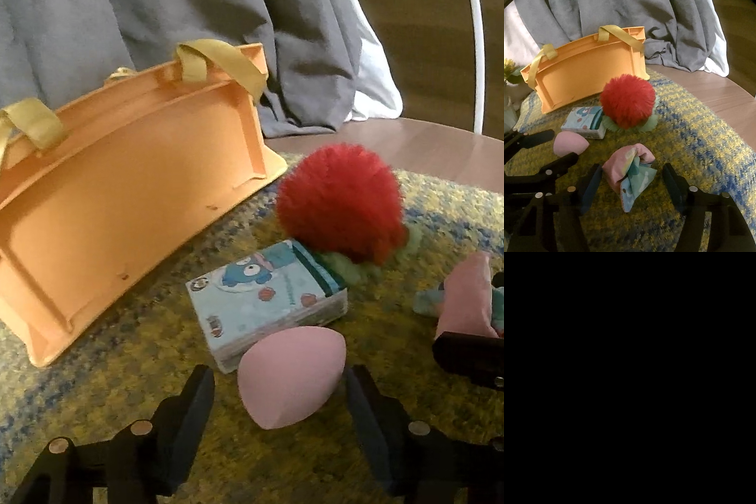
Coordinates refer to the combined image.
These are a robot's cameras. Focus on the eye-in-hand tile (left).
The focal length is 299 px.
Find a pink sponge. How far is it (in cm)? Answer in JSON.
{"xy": [288, 382], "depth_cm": 10.6}
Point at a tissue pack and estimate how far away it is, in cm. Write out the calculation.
Position in the image: (265, 304)
Endpoints: (203, 330), (326, 268)
Apparent span = √((326 - 203)² + (330 - 268)²) = 138 px
True span ≈ 6.6 cm
Distance = focal length × true span / apparent span = 299 × 6.6 / 138 = 14.3 cm
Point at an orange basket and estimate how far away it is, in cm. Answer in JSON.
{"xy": [104, 198], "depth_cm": 16.3}
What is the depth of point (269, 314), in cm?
13.3
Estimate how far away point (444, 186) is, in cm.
23.1
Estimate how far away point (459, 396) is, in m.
0.11
